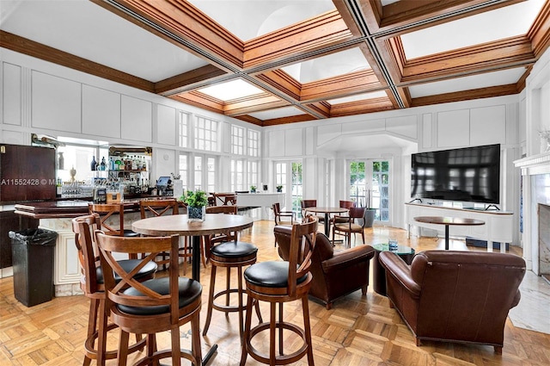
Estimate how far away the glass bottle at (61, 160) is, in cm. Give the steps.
Edge pixels: (60, 151), (60, 169)
Real span ≈ 30.0 cm
Span in the image = 169 - 151 = 18 px
Focal length ≈ 270 px
Depth = focal length · real span / span in the image = 270 · 30.0 / 18 = 450.0 cm
